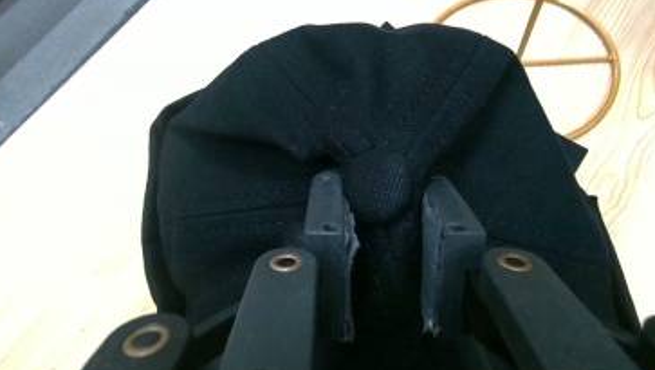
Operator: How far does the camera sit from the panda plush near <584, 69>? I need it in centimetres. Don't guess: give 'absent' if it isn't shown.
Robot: absent
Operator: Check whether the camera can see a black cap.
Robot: Yes.
